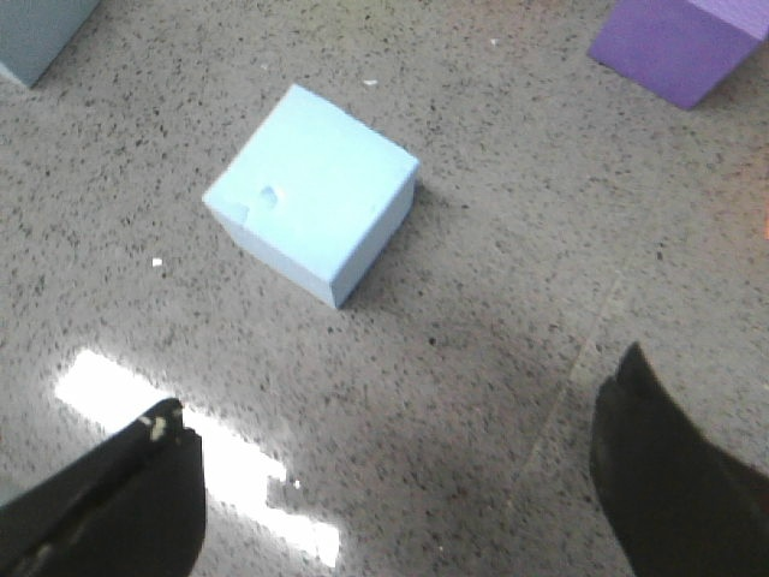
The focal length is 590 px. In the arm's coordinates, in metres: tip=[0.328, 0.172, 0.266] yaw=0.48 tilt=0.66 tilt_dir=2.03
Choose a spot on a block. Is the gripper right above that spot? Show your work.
Block: at (677, 47)
Spot straight below the gripper: (388, 450)
Offset right in the image ≈ 0.135 m
Offset up in the image ≈ 0.174 m
Image right, in the arm's axes = (cos(yaw), sin(yaw)) = (cos(0.48), sin(0.48)) = (0.887, 0.462)
Image up, in the arm's axes = (-sin(yaw), cos(yaw)) = (-0.462, 0.887)
Move = offset right · image right + offset up · image up = 0.135 · (0.887, 0.462) + 0.174 · (-0.462, 0.887) = (0.039, 0.217) m
New position = tip + move = (0.328, 0.172) + (0.039, 0.217) = (0.367, 0.389) m
Length of the move = √(0.039² + 0.217²) = 0.220 m
Lined up (within 0.02 m)? 0.220 ≥ 0.02, so no
